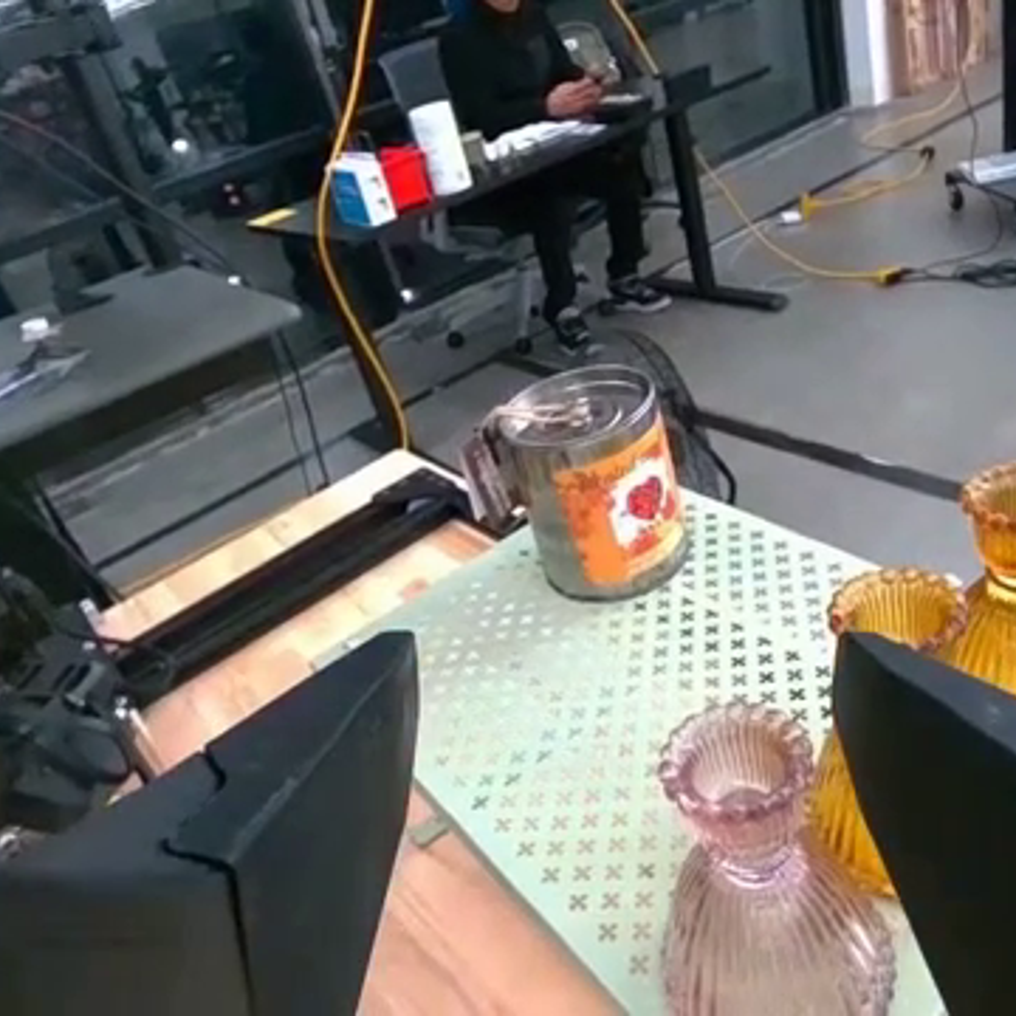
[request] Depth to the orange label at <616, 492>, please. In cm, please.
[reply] I'd estimate 41.4 centimetres.
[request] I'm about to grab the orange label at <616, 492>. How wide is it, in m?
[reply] Looks like 0.056 metres.
